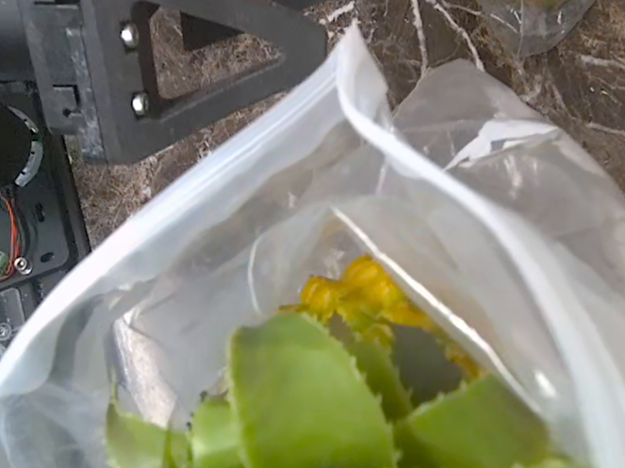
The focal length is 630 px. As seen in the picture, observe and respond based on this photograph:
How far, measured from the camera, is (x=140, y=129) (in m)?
0.216

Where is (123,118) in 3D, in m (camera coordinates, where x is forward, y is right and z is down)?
(0.212, -0.062, -0.035)

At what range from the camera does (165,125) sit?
219mm

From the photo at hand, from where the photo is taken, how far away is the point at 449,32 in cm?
51.6

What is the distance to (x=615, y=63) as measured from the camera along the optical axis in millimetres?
498

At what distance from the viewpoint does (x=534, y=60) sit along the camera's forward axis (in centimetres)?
50.4

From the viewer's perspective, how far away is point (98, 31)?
0.198 metres

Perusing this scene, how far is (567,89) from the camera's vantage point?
496mm

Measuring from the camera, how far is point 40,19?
0.215 meters

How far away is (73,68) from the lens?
0.724ft
